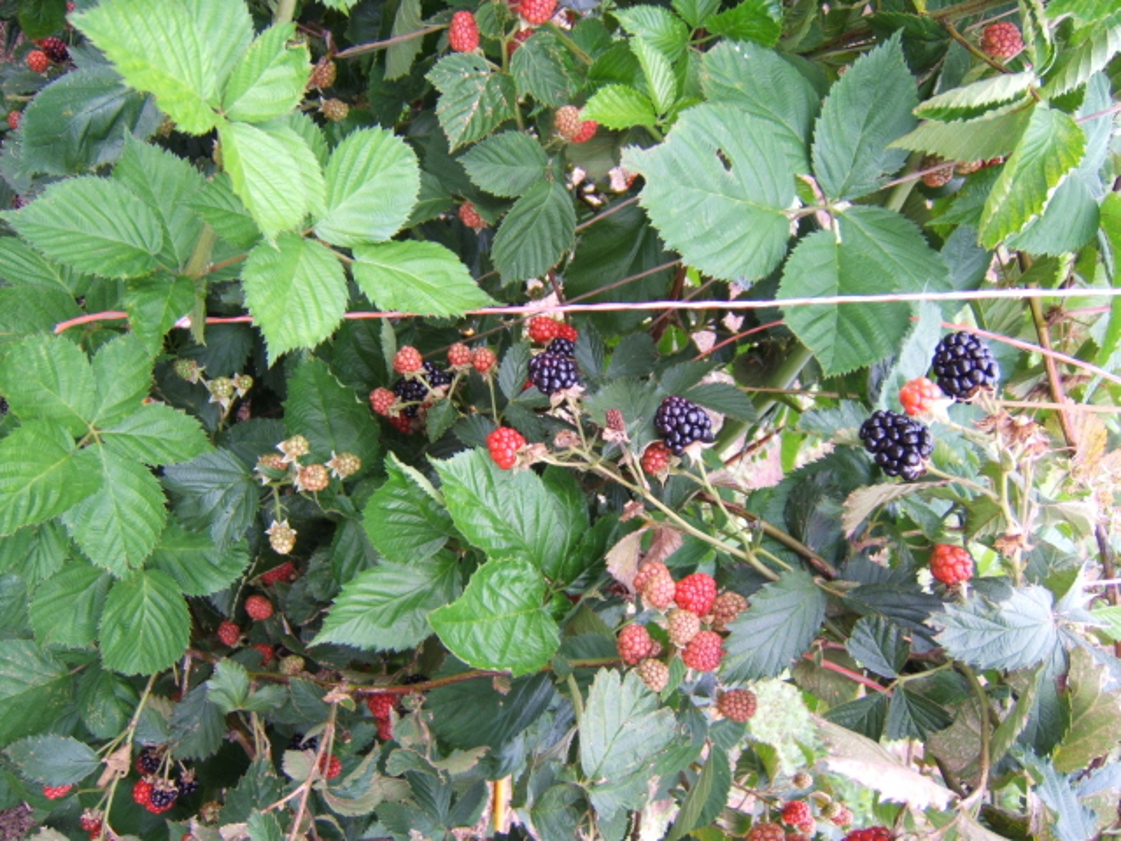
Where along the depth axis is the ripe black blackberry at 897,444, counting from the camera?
29.2 cm
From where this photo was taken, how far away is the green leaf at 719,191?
31.1 cm
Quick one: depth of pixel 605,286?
40.4 cm
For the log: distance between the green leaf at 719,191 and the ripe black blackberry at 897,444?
10.0 cm
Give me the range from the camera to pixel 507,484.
31.9 cm
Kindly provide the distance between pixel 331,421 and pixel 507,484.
8.7 cm
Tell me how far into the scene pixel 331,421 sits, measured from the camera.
36.5 cm
